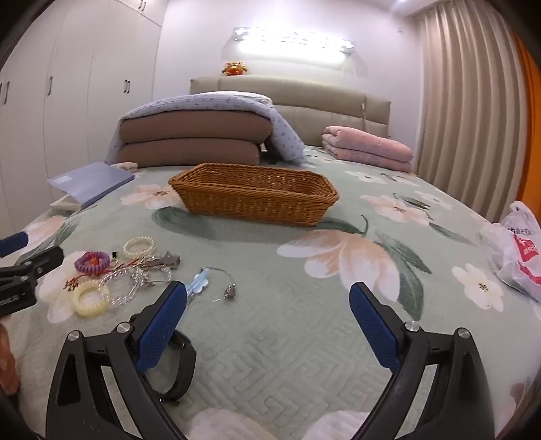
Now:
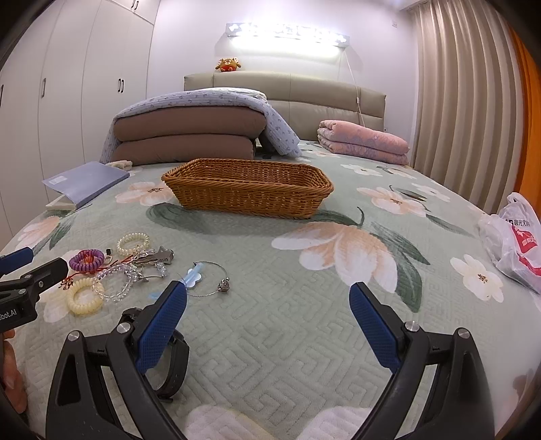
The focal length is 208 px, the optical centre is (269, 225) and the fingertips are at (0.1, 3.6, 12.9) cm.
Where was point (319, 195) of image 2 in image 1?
[324, 204]
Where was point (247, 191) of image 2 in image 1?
[253, 198]
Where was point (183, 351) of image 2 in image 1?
[190, 356]
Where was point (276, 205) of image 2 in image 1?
[282, 212]
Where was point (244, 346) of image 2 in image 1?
[250, 351]
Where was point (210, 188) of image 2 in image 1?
[217, 194]
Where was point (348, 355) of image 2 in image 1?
[351, 361]
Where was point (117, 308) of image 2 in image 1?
[123, 312]
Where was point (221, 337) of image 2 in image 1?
[228, 342]
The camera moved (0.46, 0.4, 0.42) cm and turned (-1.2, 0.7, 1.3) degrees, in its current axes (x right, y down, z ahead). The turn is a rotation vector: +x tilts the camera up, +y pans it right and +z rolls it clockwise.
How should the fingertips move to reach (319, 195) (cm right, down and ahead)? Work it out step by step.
Same point in image 1: (324, 204)
Lens distortion: small
Corrected for the turn = (324, 204) rotated by (1.2, -0.7, -1.3) degrees = (321, 198)
Shift in y = 198 − 195 = 3 px, too small to triangulate
Depth ≈ 31.0 cm
Right of the camera = (x − centre x) × depth / focal length = (319 − 269) × 31.0 / 208 = 7.5 cm
Down from the camera = (y − centre y) × depth / focal length = (195 − 225) × 31.0 / 208 = -4.5 cm
From the fingertips = (right, down, depth) − fingertips = (7.5, -4.5, 31.0) − (0.1, 3.6, 12.9) = (7.4, -8.1, 18.1) cm
Between the fingers? no
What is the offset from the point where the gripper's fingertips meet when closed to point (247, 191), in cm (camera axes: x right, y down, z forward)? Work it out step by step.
Same point in image 1: (253, 198)
Lens distortion: small
Corrected for the turn = (253, 198) rotated by (1.2, -0.7, -1.3) degrees = (250, 194)
Shift in x = 250 − 247 = 3 px, too small to triangulate
Depth ≈ 31.2 cm
Right of the camera ≈ -3.5 cm
Down from the camera ≈ -5.1 cm
From the fingertips = (right, down, depth) − fingertips = (-3.5, -5.1, 31.2) − (0.1, 3.6, 12.9) = (-3.6, -8.7, 18.3) cm
Between the fingers? no
